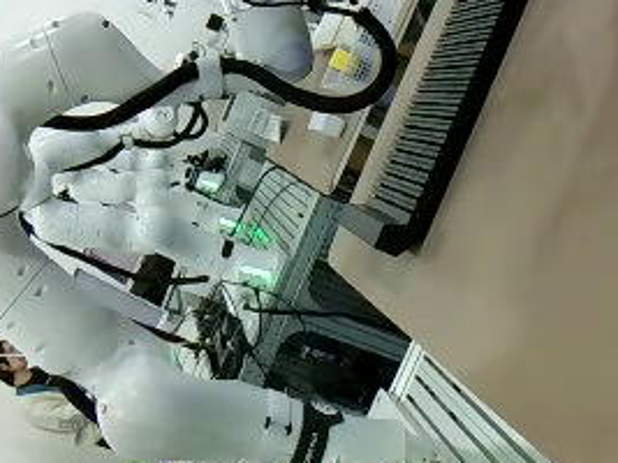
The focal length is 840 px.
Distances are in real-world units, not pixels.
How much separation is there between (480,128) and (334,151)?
1.305m

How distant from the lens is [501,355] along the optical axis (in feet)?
2.112

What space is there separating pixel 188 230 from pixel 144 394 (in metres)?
1.279

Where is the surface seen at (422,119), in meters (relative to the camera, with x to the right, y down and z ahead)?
(0.134, -0.134, 0.977)

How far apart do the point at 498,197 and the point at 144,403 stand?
0.465m

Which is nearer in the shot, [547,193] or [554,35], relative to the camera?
[547,193]

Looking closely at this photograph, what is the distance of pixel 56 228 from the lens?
2088 millimetres

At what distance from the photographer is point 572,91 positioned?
0.697m

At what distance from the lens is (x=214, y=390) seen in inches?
39.28

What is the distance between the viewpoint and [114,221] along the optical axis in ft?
7.075

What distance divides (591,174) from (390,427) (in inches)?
21.52

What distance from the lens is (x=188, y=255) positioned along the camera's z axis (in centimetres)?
220.7

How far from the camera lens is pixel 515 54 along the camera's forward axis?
85.0 cm

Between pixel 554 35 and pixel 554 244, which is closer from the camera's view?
pixel 554 244

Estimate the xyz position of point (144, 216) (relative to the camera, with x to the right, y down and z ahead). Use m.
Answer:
(-0.437, -0.040, 2.187)

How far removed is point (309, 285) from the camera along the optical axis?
2.310 metres

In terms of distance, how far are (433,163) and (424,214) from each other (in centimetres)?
5.6

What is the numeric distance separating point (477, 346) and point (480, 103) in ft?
1.011

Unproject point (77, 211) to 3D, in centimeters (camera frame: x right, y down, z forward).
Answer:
(-60.1, -5.1, 210.6)

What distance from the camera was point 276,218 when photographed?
2.511m
